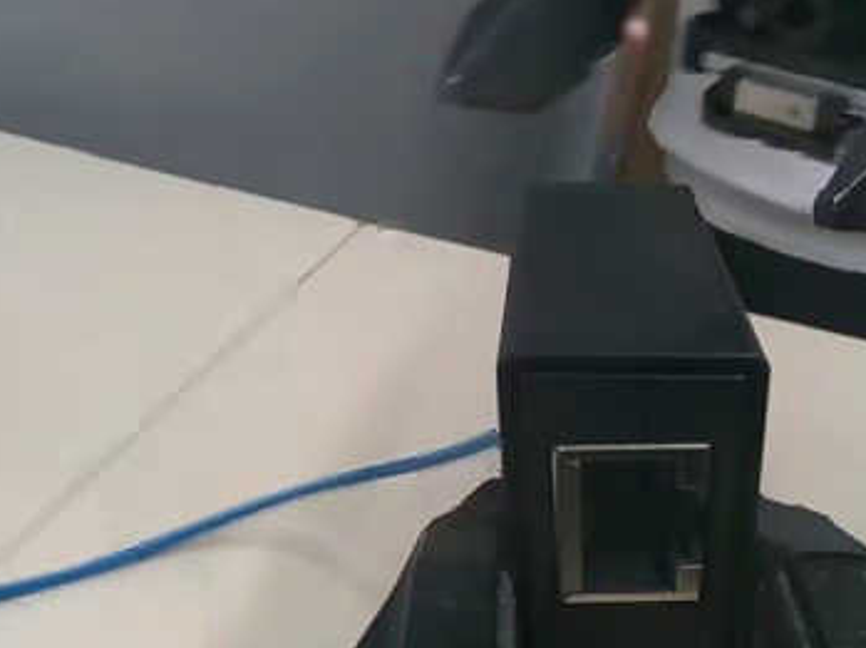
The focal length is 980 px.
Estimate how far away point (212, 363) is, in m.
0.47
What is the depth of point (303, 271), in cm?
57.2
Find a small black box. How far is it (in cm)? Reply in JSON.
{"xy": [631, 368], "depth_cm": 7.3}
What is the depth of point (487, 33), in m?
0.19
